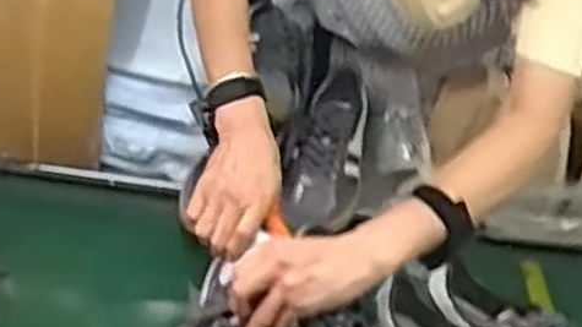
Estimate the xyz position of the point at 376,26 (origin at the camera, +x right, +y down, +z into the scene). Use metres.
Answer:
(0.102, -0.164, 1.083)

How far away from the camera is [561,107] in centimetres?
90.3

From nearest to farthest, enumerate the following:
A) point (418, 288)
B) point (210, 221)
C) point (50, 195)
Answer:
1. point (210, 221)
2. point (418, 288)
3. point (50, 195)

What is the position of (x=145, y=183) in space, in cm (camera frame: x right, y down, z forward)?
(-17.7, 2.4, 108.9)

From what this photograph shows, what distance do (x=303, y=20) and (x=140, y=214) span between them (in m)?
0.328

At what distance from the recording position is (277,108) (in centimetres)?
107.1

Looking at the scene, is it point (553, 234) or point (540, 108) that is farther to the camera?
point (553, 234)

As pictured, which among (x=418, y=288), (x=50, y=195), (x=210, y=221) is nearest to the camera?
(x=210, y=221)

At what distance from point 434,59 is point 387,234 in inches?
14.82

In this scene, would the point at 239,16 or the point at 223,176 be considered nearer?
the point at 223,176

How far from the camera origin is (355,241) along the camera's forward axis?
2.718ft

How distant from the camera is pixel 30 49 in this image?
3.163 feet

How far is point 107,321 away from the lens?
40.33 inches

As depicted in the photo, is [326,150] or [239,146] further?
[326,150]

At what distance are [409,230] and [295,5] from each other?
0.458 meters

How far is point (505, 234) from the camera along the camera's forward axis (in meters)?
1.120

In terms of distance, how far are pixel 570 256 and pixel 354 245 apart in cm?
44.3

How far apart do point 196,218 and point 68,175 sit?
0.265m

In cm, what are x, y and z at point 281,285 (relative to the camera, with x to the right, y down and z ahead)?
(-0.9, 10.7, 80.6)

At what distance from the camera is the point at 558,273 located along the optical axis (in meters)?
1.158

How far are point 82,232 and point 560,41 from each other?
23.91 inches

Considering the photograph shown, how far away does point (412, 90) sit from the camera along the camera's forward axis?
1166 mm

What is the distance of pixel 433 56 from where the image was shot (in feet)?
3.723
